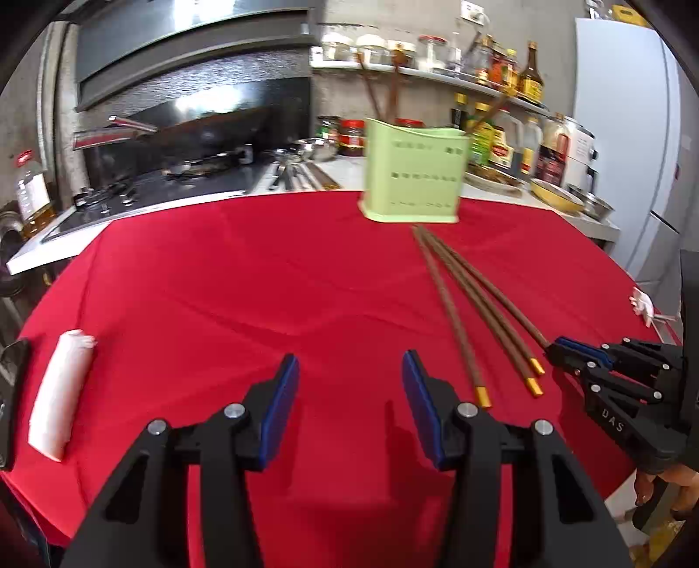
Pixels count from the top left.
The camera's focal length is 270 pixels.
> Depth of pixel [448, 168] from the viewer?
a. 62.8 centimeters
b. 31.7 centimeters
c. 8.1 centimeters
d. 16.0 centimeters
b
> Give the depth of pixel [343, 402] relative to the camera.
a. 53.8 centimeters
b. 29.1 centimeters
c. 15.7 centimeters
c
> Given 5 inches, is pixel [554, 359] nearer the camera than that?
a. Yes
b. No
b
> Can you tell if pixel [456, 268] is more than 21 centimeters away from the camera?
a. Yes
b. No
a
